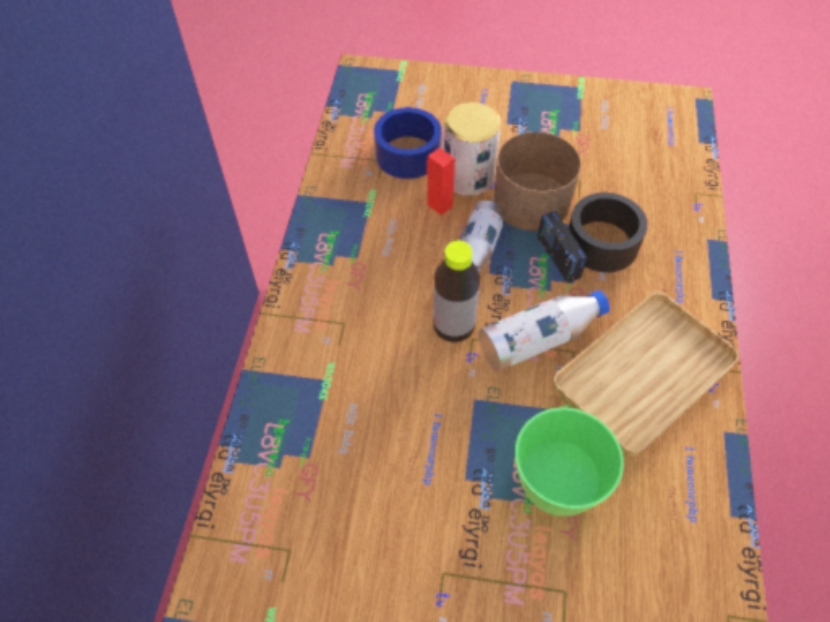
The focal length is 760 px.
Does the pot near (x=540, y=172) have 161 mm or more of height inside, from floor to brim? No
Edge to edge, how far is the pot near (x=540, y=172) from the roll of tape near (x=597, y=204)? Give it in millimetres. 12
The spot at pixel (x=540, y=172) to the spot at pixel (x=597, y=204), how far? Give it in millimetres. 110
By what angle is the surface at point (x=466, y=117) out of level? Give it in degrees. 0
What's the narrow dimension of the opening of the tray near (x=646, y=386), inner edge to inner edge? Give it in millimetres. 125
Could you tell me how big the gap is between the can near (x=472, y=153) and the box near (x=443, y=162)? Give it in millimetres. 18
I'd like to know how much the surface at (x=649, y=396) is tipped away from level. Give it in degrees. 0
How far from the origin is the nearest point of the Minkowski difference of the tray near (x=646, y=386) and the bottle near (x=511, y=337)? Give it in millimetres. 16
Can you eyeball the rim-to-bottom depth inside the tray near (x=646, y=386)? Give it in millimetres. 14
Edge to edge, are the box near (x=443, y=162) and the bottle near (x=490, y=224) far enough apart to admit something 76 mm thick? No
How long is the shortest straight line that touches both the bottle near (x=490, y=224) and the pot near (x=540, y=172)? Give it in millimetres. 7
